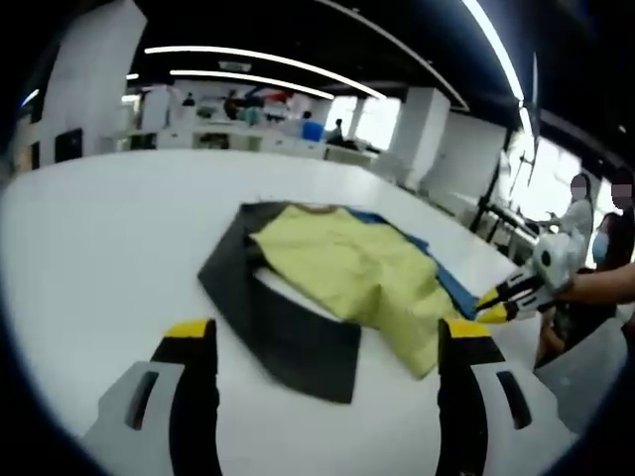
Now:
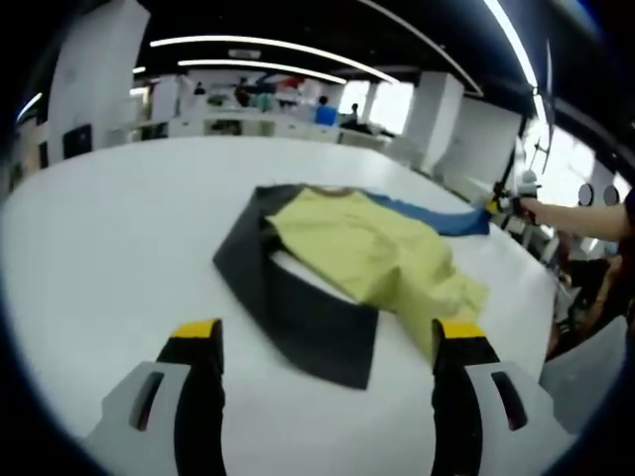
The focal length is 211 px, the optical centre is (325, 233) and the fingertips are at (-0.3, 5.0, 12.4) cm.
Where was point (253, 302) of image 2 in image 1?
[237, 319]
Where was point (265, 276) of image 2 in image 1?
[249, 292]
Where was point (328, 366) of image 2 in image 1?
[312, 381]
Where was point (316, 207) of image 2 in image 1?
[300, 225]
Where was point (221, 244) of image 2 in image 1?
[206, 260]
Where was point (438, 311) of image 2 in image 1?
[422, 327]
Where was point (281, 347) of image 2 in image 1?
[265, 363]
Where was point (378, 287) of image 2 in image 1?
[360, 304]
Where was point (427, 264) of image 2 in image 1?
[409, 281]
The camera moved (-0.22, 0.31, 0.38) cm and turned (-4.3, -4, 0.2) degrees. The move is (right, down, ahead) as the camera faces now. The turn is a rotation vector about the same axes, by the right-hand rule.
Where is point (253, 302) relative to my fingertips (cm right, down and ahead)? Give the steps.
Same point in image 1: (237, 319)
Lens distortion: too large to triangulate
Estimated depth ≈ 17.7 cm
Right of the camera ≈ -6.6 cm
Down from the camera ≈ 6.4 cm
From the fingertips = (right, down, depth) − fingertips = (-6.6, 6.4, 17.7) − (-0.3, 5.0, 12.4) = (-6.3, 1.4, 5.3) cm
Between the fingers? no
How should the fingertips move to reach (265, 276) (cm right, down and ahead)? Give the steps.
Same point in image 1: (249, 292)
Lens distortion: small
Without the rotation = (249, 292) rotated by (4.3, 4, -0.2) degrees = (267, 274)
Shift in x = 267 − 265 = 2 px, too small to triangulate
Estimated depth ≈ 20.7 cm
Right of the camera ≈ -6.2 cm
Down from the camera ≈ 4.4 cm
From the fingertips = (right, down, depth) − fingertips = (-6.2, 4.4, 20.7) − (-0.3, 5.0, 12.4) = (-5.9, -0.6, 8.3) cm
Between the fingers? no
